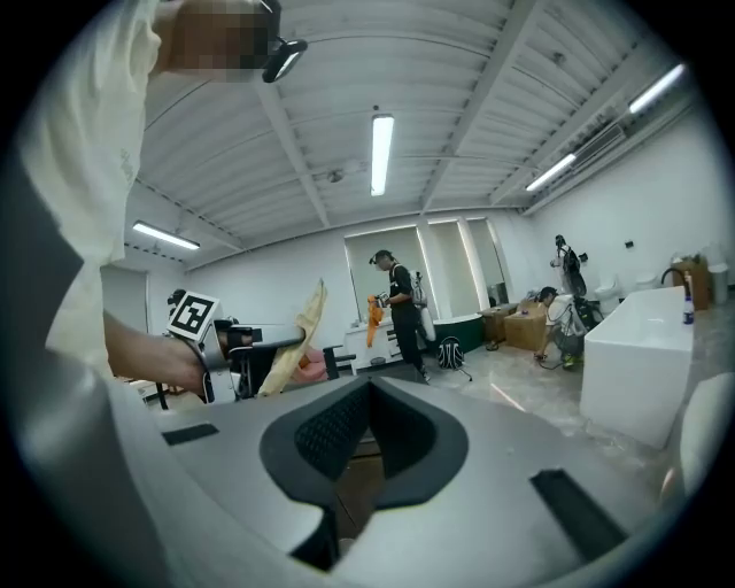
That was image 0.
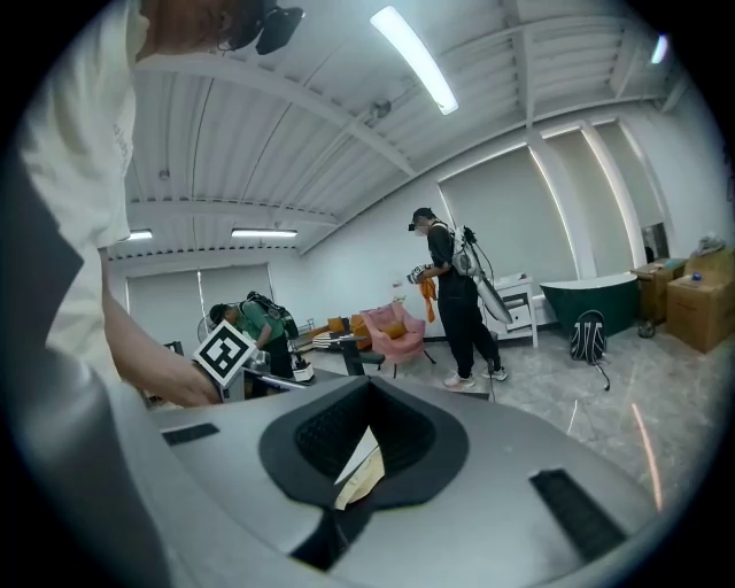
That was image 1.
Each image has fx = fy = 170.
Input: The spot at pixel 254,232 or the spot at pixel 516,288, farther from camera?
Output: the spot at pixel 254,232
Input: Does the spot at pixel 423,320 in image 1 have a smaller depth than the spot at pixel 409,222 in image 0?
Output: yes
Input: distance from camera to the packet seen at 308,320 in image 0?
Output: 0.26 meters
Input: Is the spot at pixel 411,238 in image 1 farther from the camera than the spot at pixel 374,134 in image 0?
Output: yes
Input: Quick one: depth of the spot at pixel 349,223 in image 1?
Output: 3.78 meters
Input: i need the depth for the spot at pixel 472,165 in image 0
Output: 2.25 meters
